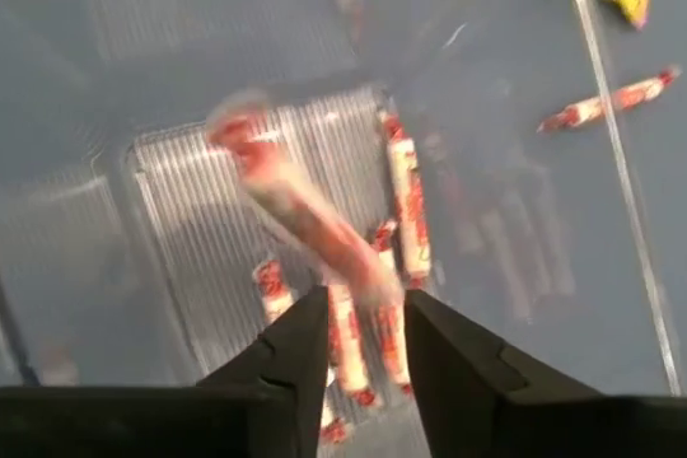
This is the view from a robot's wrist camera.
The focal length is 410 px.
With the gripper as reference, the red-and-white sweet @ (x=406, y=177) sits to the right.
